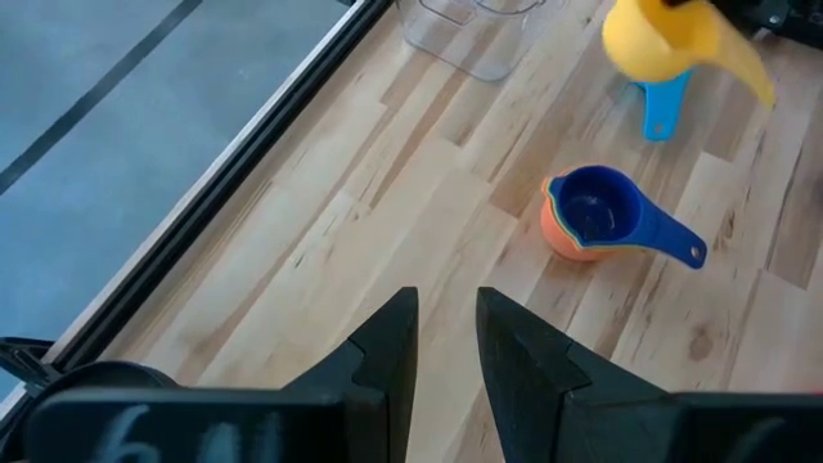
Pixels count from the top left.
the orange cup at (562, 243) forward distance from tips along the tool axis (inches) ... 10.4
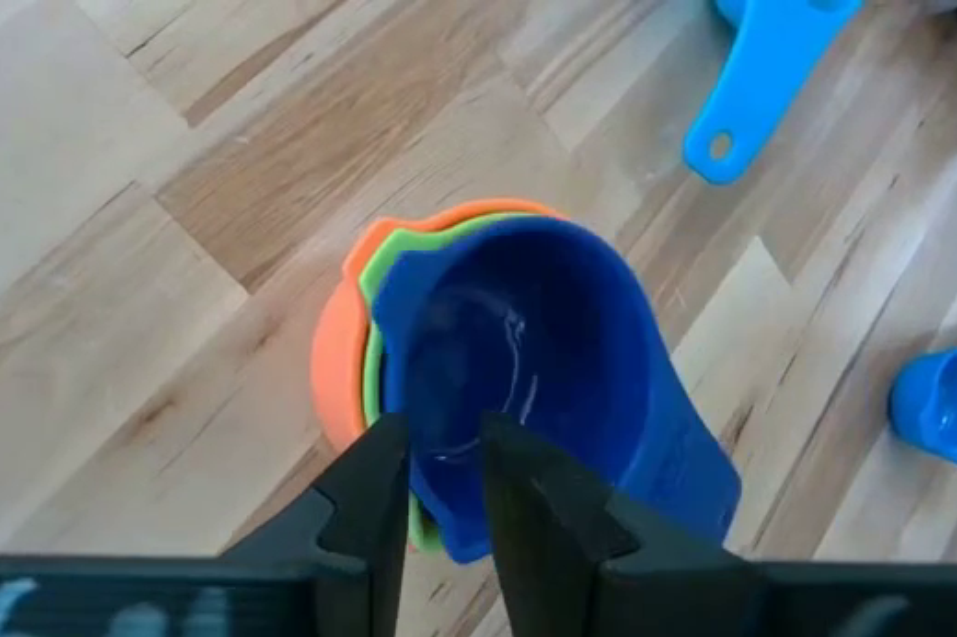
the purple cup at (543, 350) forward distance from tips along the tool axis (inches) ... 2.5
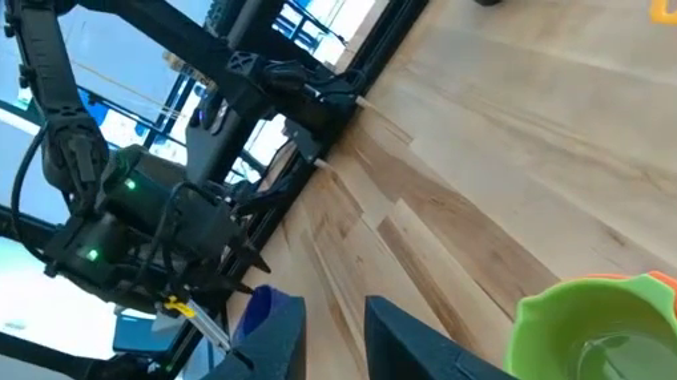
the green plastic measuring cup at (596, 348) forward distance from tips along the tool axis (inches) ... 4.4
